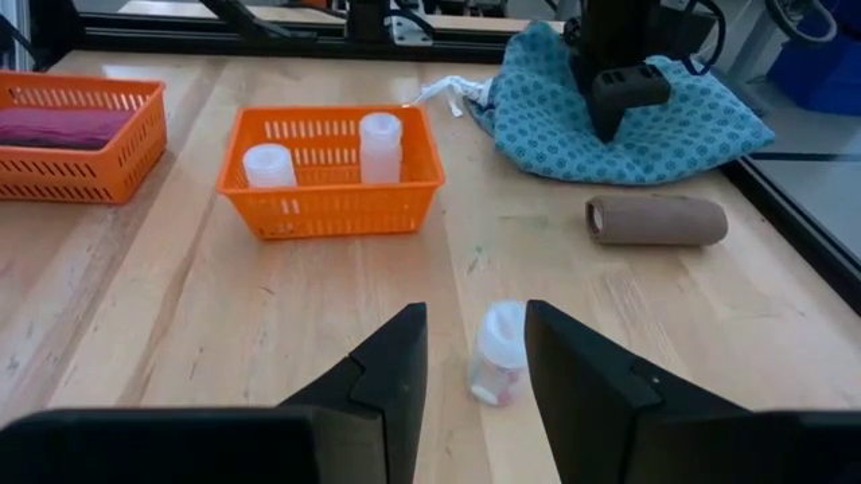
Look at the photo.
<question>When handing tools across in bottom-to-top image order, which of the brown cylinder at [657, 219] or the tiny white vial at [498, 352] passes over first?</question>
<answer>the tiny white vial</answer>
<question>Which way does the brown cylinder at [657, 219] slide in the picture if it's pulled toward the tiny white vial at [498, 352], left or right?</question>
<answer>left</answer>
<question>Suppose the blue cloth bag at [624, 131] gets nudged to the right in the picture; would it end up more centred?</question>
<answer>no</answer>
<question>Cropping steadily from the left border, which object starts losing pixels first: the brown cylinder at [657, 219] or the tiny white vial at [498, 352]?</question>
<answer>the tiny white vial</answer>
<question>If the rule is 'grab the brown cylinder at [657, 219] unless it is farther from the camera than the tiny white vial at [498, 352]', should the brown cylinder at [657, 219] be grabbed?</question>
<answer>no</answer>
<question>Comparing closeness to the camera, which of these claims is a mistake: the tiny white vial at [498, 352] is nearer or the brown cylinder at [657, 219] is nearer?</question>
<answer>the brown cylinder is nearer</answer>
